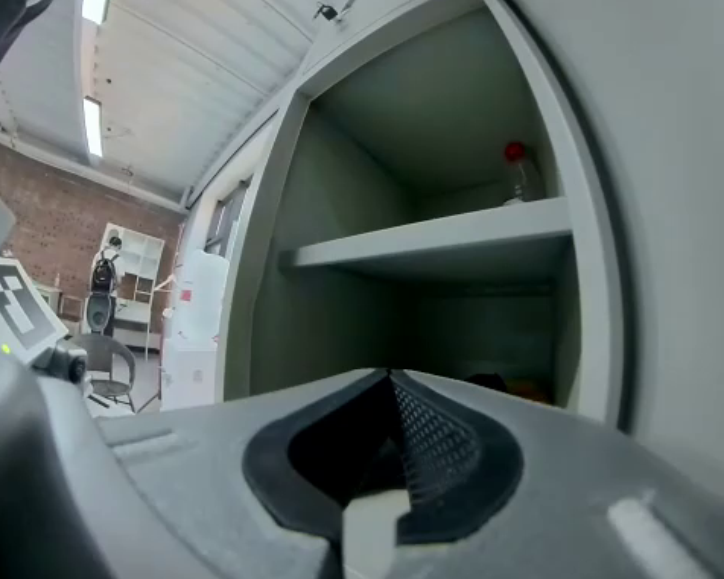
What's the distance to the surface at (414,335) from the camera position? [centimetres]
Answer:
51.2
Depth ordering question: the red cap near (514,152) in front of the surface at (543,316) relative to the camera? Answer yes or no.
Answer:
Yes.
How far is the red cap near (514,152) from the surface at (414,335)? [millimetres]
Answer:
424
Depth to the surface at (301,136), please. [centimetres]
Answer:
27.0
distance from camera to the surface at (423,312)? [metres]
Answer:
0.504
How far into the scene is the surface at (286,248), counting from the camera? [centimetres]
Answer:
27.6
